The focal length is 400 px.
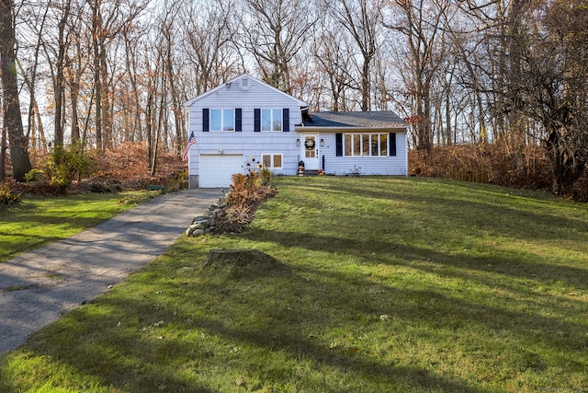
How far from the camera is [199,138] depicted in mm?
20781

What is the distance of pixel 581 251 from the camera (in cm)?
791

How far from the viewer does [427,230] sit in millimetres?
9172

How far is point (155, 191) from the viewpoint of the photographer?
57.6 feet

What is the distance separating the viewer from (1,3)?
1227cm

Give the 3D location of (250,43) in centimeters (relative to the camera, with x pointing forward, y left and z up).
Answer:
(3203, 350, 1222)

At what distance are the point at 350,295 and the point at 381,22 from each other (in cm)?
2788

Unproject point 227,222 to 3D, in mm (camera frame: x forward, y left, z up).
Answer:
(9734, 1622, -626)

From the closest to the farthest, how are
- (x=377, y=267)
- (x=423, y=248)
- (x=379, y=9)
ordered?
(x=377, y=267), (x=423, y=248), (x=379, y=9)

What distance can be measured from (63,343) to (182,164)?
2606cm

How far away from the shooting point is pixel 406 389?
10.2 feet

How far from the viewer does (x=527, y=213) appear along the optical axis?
11.7 meters

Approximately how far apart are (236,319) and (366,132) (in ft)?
58.9

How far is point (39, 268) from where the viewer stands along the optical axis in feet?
23.4

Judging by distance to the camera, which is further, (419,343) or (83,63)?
(83,63)

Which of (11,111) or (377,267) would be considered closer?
(377,267)

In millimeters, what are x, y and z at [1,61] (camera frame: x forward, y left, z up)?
(14445, 10571, 4879)

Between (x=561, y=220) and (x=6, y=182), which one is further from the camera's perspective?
(x=6, y=182)

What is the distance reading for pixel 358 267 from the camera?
6617 millimetres

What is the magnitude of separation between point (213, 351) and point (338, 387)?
1281 mm

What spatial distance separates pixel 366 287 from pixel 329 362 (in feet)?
6.97

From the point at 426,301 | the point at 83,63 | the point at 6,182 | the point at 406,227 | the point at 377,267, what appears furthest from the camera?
the point at 83,63

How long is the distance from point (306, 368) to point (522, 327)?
2.46 metres
